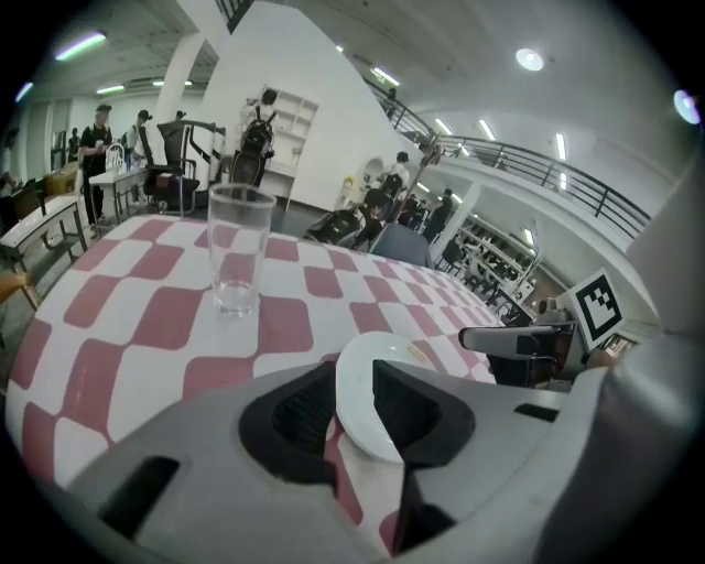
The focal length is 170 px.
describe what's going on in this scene a gripper is reaching over a table with a checkered cloth, where some tableware is set out. behind it is a big indoor space with white walls, ceiling lights and an upper level with a railing. several people are standing around in the background, near desks and chairs.
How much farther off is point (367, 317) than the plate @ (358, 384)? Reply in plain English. Point (367, 317) sits 10.5 cm further back.
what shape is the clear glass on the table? it's a tall tumbler, round and a bit wider at the top than at the bottom.
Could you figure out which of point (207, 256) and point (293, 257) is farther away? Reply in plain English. Point (293, 257) is farther.
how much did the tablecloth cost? i can't tell what the tablecloth cost from a photo.
